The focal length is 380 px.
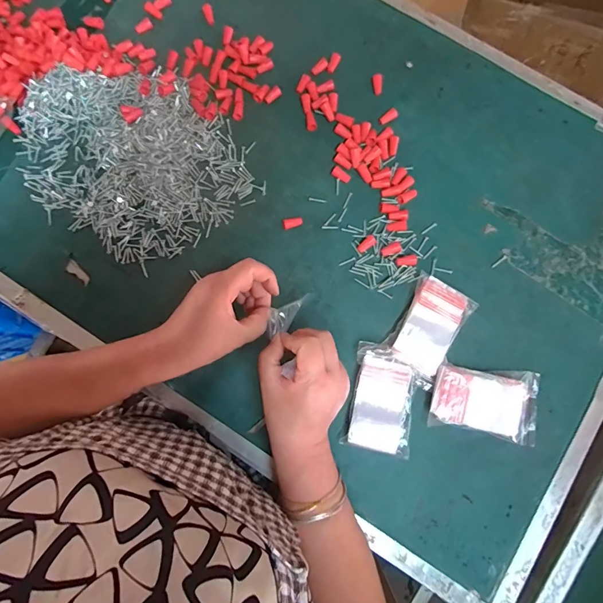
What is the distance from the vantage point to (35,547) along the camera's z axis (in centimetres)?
19.2

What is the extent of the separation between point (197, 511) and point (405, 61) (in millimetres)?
553

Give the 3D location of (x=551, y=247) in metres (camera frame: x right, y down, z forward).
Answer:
(0.300, -0.065, 0.455)

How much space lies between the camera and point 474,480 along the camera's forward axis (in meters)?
0.40

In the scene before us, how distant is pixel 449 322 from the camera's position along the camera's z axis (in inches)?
16.44

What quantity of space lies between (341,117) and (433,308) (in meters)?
0.26

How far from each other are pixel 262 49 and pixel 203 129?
13.5 cm

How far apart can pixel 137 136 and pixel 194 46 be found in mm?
146

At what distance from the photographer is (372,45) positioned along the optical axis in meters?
0.50

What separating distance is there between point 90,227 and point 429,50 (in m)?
0.48

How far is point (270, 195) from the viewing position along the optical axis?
1.510ft

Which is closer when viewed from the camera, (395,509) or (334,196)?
(395,509)

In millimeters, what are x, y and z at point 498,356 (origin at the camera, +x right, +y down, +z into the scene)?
(224, 63, 430)

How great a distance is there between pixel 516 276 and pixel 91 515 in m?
0.46

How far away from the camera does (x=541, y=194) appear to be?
46.6 cm

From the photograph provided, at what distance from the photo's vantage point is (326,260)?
0.45 m

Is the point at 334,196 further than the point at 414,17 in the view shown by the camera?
No

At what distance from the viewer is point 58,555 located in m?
0.20

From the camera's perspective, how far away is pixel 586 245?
454mm

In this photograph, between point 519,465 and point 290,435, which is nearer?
point 290,435

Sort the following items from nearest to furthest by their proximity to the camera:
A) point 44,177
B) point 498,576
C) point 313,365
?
1. point 313,365
2. point 498,576
3. point 44,177

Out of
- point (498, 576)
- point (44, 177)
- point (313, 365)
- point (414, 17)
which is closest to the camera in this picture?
point (313, 365)

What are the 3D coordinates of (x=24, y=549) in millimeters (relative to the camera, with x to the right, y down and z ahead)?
(-138, 124, 190)
